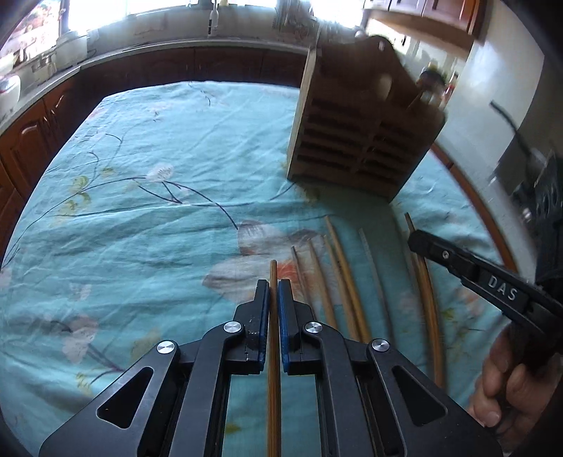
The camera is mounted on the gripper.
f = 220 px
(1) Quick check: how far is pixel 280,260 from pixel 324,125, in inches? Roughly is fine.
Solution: 5 in
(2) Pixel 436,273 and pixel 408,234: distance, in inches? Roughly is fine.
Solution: 2 in
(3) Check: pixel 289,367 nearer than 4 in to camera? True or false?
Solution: true
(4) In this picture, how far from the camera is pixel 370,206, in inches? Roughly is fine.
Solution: 9 in
